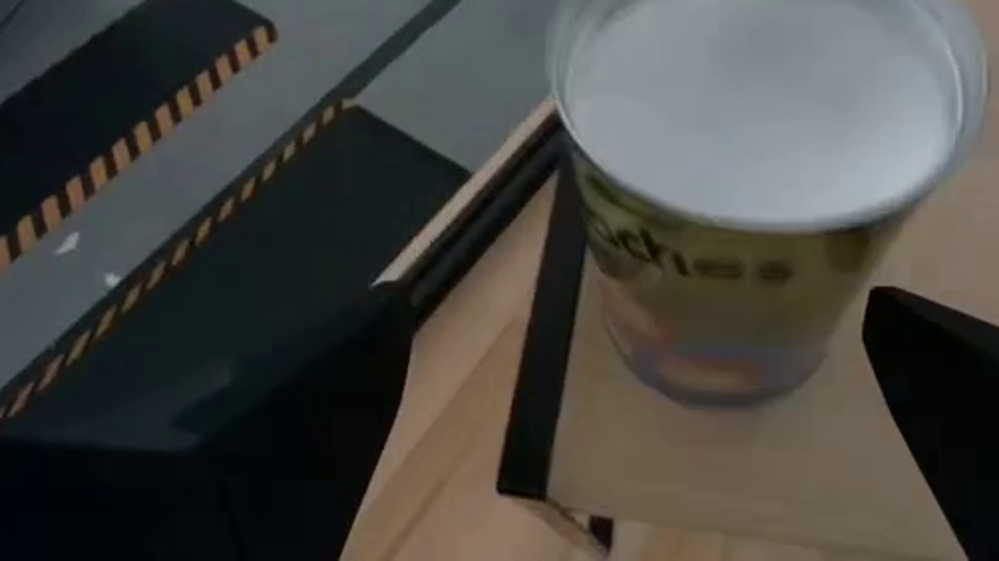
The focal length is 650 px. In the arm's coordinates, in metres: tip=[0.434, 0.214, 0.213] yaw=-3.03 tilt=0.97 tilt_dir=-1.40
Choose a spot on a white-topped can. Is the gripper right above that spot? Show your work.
White-topped can: at (763, 162)
Where the gripper would land: (663, 439)
Gap right in the picture ≈ 0.017 m
Gap up in the picture ≈ 0.010 m
Picture right, in the arm's axes = (cos(yaw), sin(yaw)) = (cos(-3.03), sin(-3.03)) = (-0.994, -0.111)
Picture up, in the arm's axes = (-sin(yaw), cos(yaw)) = (0.111, -0.994)
Move = gap right × picture right + gap up × picture up = 0.017 × (-0.994, -0.111) + 0.010 × (0.111, -0.994) = (-0.016, -0.012) m
Target = tip + move = (0.434, 0.214) + (-0.016, -0.012) = (0.418, 0.202) m
Distance to move = √((-0.016)² + (-0.012)²) = 0.02000 m
Lined up (within 0.02 m)? 0.02000 ≥ 0.02, so no
